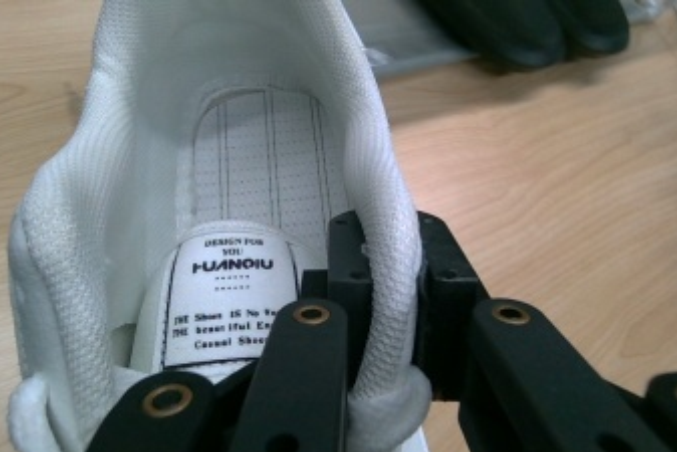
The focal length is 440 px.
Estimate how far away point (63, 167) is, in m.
0.09
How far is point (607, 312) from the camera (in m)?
0.29
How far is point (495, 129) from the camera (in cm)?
32.0
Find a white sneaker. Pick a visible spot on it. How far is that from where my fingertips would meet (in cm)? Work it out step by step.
Where the fingertips would meet: at (378, 248), depth ≈ 11.2 cm
White sneaker: at (228, 145), depth ≈ 17.3 cm
Forward = object depth − fingertip depth = 17.3 − 11.2 = 6.1 cm
Right of the fingertips ≈ -5.4 cm
Down from the fingertips ≈ -4.0 cm
Straight-line distance = √(forward² + right² + down²) = √(6.1² + (-5.4)² + (-4.0)²) = 9.1 cm
